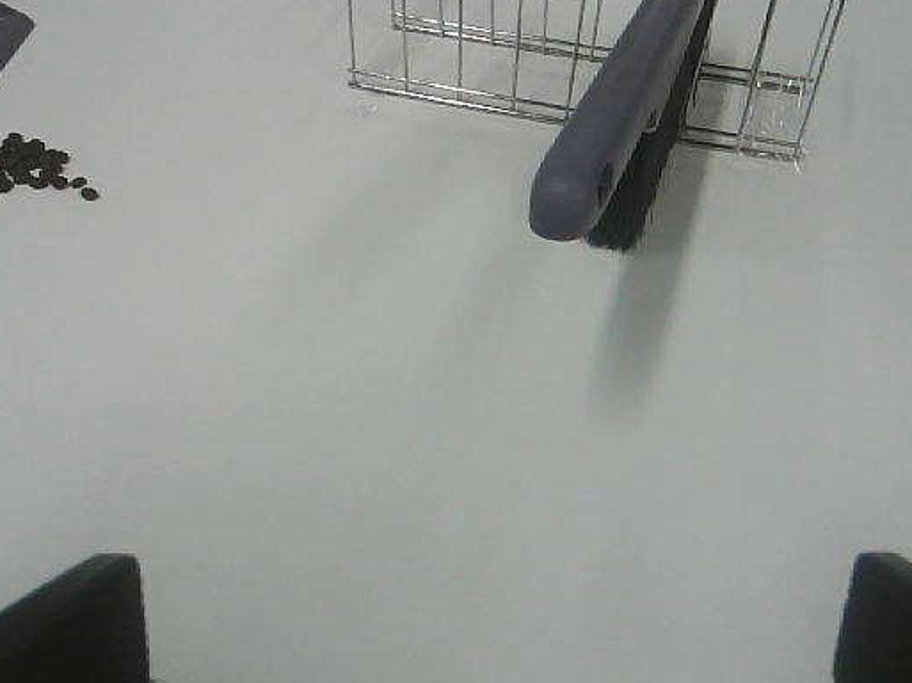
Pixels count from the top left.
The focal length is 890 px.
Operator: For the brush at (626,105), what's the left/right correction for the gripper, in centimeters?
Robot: 6.2 cm to the right
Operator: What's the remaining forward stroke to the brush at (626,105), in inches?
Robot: 11.5 in
